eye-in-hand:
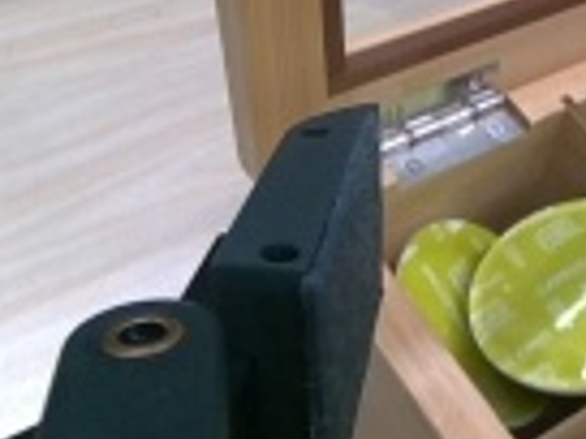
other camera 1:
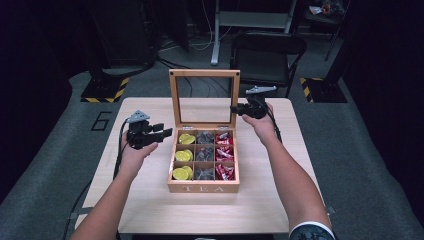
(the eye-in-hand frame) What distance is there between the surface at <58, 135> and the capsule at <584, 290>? about 0.185 m
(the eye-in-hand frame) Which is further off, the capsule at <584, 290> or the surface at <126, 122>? the surface at <126, 122>
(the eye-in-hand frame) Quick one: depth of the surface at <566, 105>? about 0.230 m
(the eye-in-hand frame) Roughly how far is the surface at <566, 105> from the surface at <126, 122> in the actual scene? about 0.154 m
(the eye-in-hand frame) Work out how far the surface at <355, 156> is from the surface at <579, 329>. about 0.121 m
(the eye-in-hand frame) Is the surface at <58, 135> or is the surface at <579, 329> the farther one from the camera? the surface at <58, 135>
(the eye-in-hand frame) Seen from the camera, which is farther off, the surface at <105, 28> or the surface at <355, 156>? the surface at <105, 28>
